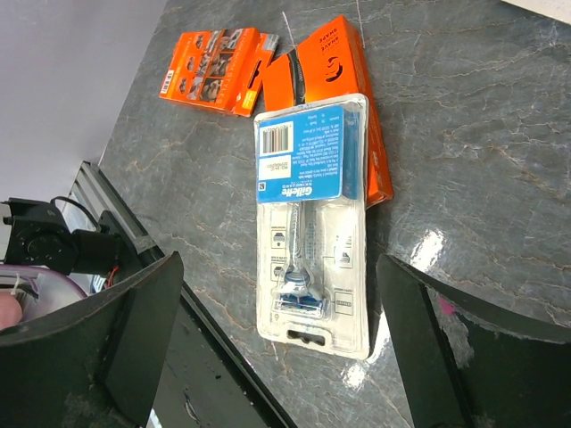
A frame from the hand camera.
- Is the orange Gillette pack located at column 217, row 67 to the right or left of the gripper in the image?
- left
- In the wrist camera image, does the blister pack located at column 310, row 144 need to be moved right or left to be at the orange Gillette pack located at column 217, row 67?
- left
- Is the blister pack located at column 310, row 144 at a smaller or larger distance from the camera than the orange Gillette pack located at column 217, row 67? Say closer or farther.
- closer
